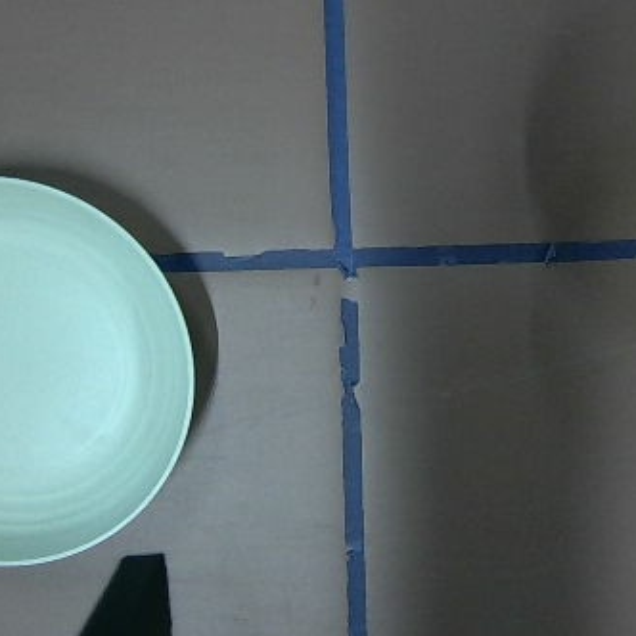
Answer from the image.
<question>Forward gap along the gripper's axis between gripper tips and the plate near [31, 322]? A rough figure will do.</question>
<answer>31 cm</answer>
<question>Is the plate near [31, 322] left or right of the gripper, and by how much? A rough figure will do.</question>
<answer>left 19 cm</answer>
